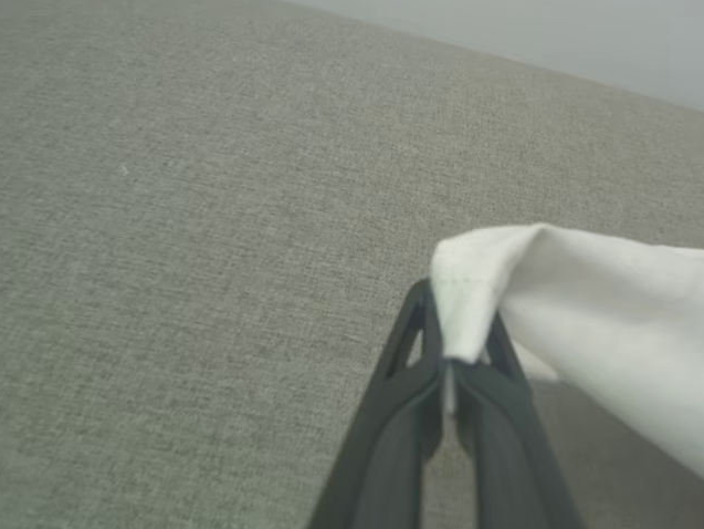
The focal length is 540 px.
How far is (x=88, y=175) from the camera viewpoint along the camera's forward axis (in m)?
0.243

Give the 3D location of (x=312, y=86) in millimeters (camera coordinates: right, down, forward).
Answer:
(-22, -100, 314)

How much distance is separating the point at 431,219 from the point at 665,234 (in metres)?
0.119

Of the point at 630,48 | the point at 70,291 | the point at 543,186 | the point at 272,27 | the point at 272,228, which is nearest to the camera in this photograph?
the point at 70,291

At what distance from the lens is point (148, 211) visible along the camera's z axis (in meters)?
0.229

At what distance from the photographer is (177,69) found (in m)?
0.312

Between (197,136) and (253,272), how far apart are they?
0.297 feet

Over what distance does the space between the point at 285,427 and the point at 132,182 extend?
0.128 m

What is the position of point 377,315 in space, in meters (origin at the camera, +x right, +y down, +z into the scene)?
(0.009, 0.019, 0.199)

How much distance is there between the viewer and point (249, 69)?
322 millimetres

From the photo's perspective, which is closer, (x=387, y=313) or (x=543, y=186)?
(x=387, y=313)

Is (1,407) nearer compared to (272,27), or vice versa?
(1,407)

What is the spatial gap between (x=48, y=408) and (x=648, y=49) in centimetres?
58.6

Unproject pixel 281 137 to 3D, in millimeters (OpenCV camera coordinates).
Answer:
(-33, -61, 271)

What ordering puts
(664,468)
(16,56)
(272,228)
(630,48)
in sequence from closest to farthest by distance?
(664,468), (272,228), (16,56), (630,48)

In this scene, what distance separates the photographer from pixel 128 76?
11.87 inches

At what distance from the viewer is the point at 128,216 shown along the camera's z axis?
22.6 cm

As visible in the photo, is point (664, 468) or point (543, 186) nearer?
point (664, 468)

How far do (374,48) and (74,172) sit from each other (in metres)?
0.212

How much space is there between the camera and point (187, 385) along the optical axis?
0.179 metres

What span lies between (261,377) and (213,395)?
1.5 cm

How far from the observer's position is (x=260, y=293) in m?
0.203

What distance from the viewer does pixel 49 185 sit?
237 millimetres
